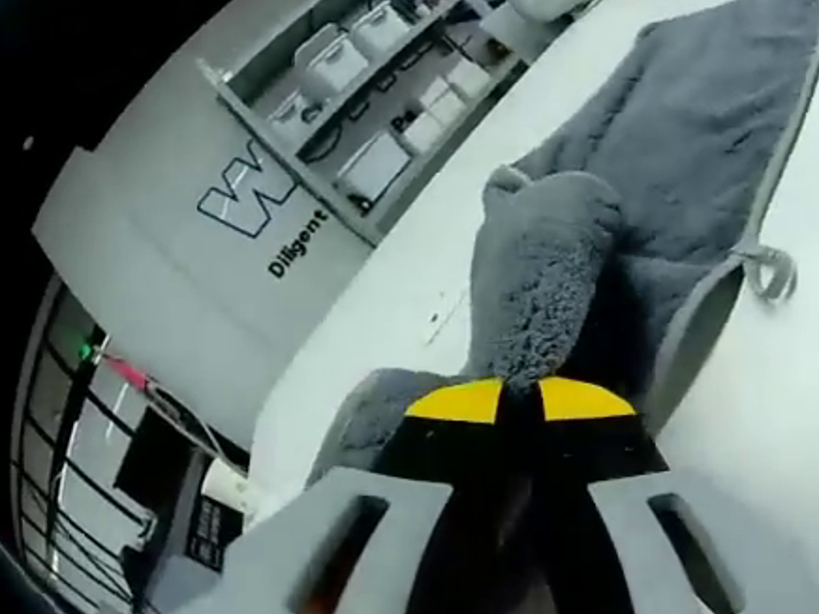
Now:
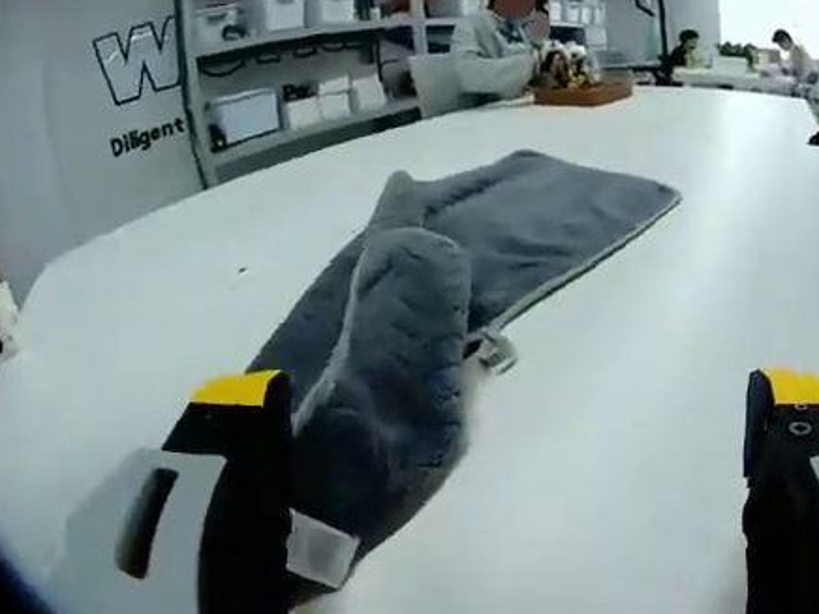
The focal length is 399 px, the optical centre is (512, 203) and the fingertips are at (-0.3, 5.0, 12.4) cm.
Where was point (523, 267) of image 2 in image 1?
[739, 144]
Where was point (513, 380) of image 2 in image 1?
[809, 295]
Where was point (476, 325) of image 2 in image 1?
[724, 249]
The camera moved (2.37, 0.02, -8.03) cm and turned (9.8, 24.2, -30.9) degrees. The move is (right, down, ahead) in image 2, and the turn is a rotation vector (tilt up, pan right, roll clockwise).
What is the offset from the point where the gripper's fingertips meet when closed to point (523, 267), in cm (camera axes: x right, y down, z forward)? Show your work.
Same point in image 1: (739, 144)
Lens distortion: too large to triangulate
Depth by eye ~ 34.7 cm
Right of the camera = (x - centre x) * depth / focal length = (523 - 512) * 34.7 / 399 = 1.0 cm
Down from the camera = (y - centre y) * depth / focal length = (267 - 203) * 34.7 / 399 = 5.6 cm
Offset = (right, down, depth) - fingertips = (1.0, 5.6, 34.7) - (-0.3, 5.0, 12.4) = (1.3, 0.6, 22.3) cm
If I closed now, would that point be between the fingertips? no
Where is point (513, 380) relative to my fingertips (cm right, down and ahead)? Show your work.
Same point in image 1: (809, 295)
Lens distortion: too large to triangulate
Depth by eye ~ 23.3 cm
Right of the camera ~ 0.1 cm
Down from the camera ~ 11.1 cm
Offset = (right, down, depth) - fingertips = (0.1, 11.1, 23.3) - (-0.3, 5.0, 12.4) = (0.4, 6.1, 10.9) cm
If I closed now, would that point be between the fingertips? no
